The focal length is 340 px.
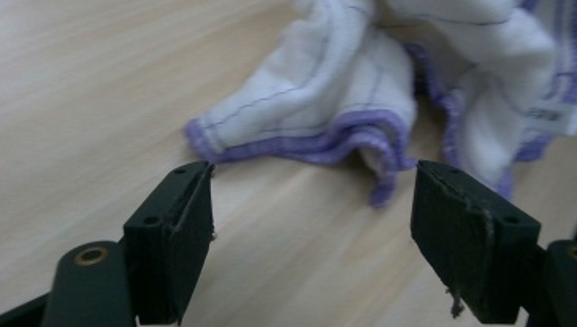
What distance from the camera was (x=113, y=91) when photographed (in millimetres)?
139

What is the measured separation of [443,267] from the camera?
8.1 centimetres

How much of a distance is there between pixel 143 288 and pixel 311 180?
0.09 metres

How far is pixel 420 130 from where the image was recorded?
17.2 centimetres

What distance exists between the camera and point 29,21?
14.6 centimetres

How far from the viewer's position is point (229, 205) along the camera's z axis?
0.13 metres

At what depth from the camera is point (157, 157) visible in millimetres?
129

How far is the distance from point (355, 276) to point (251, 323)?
1.61 inches

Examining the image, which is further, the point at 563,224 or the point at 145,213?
the point at 563,224

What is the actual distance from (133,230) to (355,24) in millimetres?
103

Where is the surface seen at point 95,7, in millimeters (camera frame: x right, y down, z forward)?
(-92, -75, 161)

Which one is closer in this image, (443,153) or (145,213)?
(145,213)

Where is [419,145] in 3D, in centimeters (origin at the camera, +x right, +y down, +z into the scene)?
(6.3, -0.9, 16.7)

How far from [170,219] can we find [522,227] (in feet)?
0.22

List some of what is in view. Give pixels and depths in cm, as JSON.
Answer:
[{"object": "purple hem", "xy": [322, 145], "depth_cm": 14.0}]

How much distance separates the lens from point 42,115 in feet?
0.41

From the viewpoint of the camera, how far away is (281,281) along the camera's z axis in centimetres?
11.7

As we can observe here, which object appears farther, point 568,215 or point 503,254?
point 568,215
